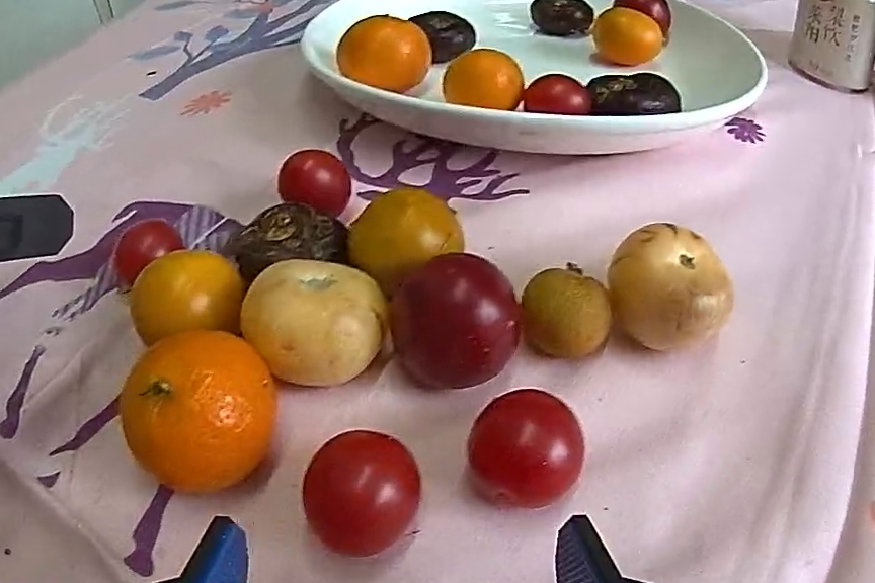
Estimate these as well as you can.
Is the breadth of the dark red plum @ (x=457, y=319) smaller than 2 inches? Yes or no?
Yes

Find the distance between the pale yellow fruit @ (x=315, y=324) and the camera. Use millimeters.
About 171 millimeters

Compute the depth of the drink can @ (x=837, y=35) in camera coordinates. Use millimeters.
About 291 millimeters

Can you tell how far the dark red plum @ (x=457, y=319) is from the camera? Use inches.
About 6.6 inches

